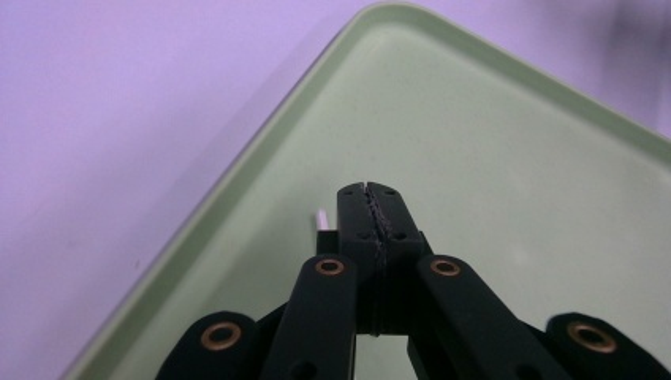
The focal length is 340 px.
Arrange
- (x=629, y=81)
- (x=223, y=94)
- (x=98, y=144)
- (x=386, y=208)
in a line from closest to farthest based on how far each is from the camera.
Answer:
(x=386, y=208) → (x=98, y=144) → (x=223, y=94) → (x=629, y=81)

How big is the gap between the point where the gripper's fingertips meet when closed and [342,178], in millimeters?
41

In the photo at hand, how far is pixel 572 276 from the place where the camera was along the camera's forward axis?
152 mm

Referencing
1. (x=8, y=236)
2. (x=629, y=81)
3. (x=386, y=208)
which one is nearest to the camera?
(x=386, y=208)

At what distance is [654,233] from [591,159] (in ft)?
0.151

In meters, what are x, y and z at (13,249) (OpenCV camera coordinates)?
(-0.112, 0.021, 0.119)

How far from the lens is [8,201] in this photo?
4.92 inches

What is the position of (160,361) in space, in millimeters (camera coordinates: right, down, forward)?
(-57, 56, 111)

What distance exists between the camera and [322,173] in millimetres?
150

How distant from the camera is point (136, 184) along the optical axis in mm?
137

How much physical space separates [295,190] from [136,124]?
0.245 ft

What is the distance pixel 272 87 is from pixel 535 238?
14.3 centimetres

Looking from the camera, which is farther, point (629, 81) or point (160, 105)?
point (629, 81)

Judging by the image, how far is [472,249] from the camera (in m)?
0.148

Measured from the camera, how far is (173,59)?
166mm

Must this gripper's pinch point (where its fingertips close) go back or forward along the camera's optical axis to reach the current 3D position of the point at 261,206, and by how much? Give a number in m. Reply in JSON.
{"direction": "forward", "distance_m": 0.025}

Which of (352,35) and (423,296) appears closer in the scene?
(423,296)

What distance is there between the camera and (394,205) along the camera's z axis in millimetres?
88

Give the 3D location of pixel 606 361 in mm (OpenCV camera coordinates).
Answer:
(39, 25, 50)

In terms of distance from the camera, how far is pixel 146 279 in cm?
11.3

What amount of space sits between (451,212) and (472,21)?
0.142 m

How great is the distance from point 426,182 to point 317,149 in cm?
5.2

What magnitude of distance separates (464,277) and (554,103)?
0.573 feet

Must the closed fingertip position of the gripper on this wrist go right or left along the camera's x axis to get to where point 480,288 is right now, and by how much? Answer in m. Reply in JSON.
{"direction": "right", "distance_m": 0.017}

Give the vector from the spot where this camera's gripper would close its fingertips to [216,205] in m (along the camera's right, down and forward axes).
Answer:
(-0.054, -0.002, 0.014)

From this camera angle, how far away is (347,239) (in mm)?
73

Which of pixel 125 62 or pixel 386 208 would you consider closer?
pixel 386 208
